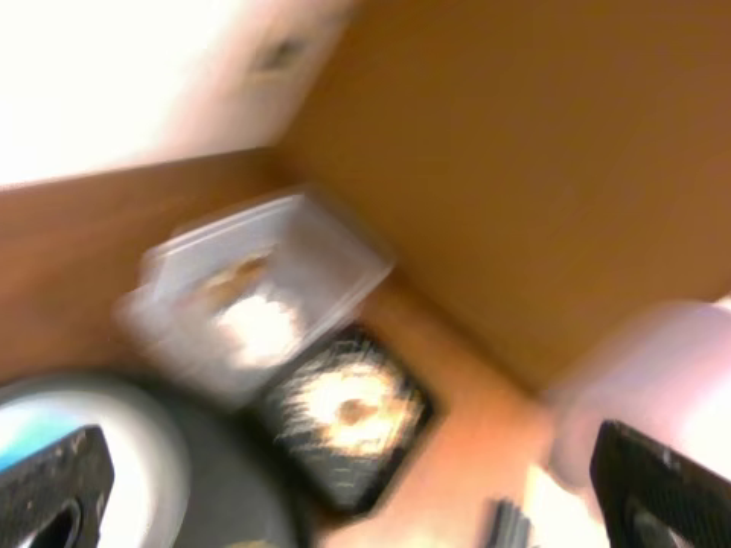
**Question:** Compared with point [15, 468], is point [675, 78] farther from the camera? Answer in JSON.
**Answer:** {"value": true}

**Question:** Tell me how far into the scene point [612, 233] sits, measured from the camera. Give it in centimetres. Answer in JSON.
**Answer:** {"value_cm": 81.0}

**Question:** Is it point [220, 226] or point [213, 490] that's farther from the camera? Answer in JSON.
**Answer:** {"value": "point [220, 226]"}

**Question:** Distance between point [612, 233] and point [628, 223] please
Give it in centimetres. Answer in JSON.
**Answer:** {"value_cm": 2.7}

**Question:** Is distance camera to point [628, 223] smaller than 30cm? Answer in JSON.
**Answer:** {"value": false}

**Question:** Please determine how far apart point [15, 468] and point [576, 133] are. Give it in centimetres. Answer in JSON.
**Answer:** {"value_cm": 85.8}

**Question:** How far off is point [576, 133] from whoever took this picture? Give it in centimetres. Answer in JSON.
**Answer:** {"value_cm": 79.4}

